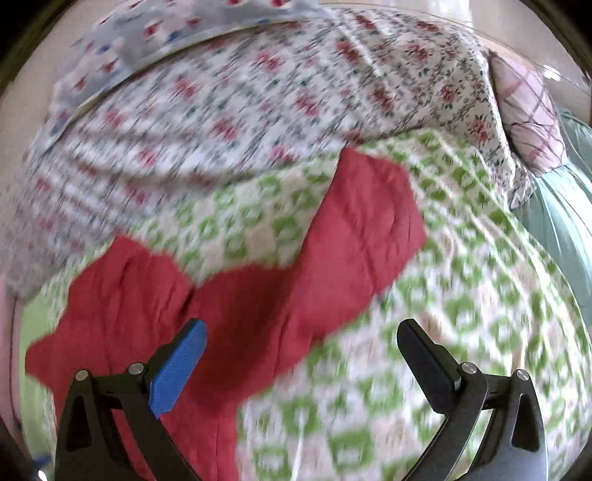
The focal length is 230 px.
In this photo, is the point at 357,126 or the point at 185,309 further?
the point at 357,126

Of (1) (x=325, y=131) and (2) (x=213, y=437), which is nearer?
(2) (x=213, y=437)

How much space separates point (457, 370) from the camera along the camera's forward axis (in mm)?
60

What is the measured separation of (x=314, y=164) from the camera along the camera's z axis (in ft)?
1.236

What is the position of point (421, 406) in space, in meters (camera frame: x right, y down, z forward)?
(0.114, 0.143, 0.154)

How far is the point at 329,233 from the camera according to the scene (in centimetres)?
21.5

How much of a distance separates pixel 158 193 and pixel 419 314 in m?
0.463

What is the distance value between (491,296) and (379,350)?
6.00 inches

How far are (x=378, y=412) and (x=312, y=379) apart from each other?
74 millimetres

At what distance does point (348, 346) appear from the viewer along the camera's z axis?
0.213 m

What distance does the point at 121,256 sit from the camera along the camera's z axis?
0.944 feet

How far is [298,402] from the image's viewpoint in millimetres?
190

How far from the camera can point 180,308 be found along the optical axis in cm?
23.6

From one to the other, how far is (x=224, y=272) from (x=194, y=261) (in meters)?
0.125

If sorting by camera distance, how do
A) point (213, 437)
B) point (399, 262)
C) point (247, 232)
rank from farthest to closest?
point (247, 232) → point (399, 262) → point (213, 437)

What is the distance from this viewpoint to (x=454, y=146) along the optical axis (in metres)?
0.320

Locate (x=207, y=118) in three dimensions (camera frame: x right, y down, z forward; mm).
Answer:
(-157, -229, 314)
